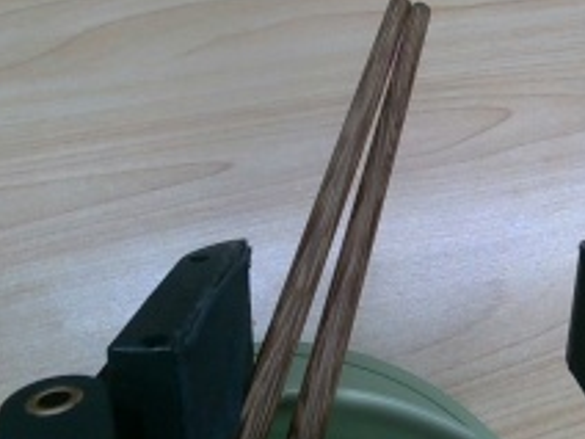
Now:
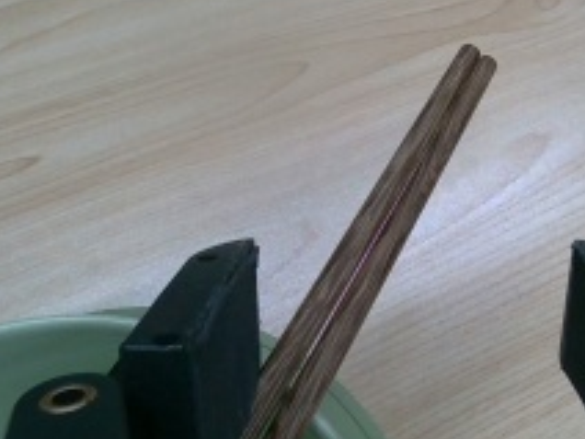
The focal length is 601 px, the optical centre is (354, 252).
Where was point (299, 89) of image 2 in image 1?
[500, 137]
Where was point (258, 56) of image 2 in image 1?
[460, 94]
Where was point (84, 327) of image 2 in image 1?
[364, 406]
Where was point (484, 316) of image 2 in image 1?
out of view
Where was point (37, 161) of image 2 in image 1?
[230, 168]
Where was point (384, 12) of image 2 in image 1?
out of view
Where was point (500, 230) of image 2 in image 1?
out of view
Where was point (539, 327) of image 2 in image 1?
out of view
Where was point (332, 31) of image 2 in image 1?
[539, 81]
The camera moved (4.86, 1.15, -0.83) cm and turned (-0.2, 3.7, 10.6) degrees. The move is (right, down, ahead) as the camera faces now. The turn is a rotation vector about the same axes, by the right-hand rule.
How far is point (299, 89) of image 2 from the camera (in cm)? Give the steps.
Same point in image 1: (500, 137)
Lens distortion: small
With the camera's turn undone = (500, 137) rotated by (0.2, -3.7, -10.6) degrees = (436, 115)
Parallax in x = 436 − 299 = 137 px
Pixels from centre = 436 − 354 = 82 px
Depth = (focal length × move right − pixels from centre × move ahead) / parallax = (601 × 4.86 − 82 × (-0.83)) / 137 = (2920.86 − (-68.06)) / 137 = 2988.92 / 137 = 21.8 cm
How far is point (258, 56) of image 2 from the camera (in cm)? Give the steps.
Same point in image 1: (460, 94)
Lens distortion: small
With the camera's turn undone = (460, 94) rotated by (0.2, -3.7, -10.6) degrees = (390, 80)
Parallax in x = 390 − 258 = 132 px
Pixels from centre = 390 − 354 = 36 px
Depth = (focal length × move right − pixels from centre × move ahead) / parallax = (601 × 4.86 − 36 × (-0.83)) / 132 = (2920.86 − (-29.88)) / 132 = 2950.74 / 132 = 22.4 cm
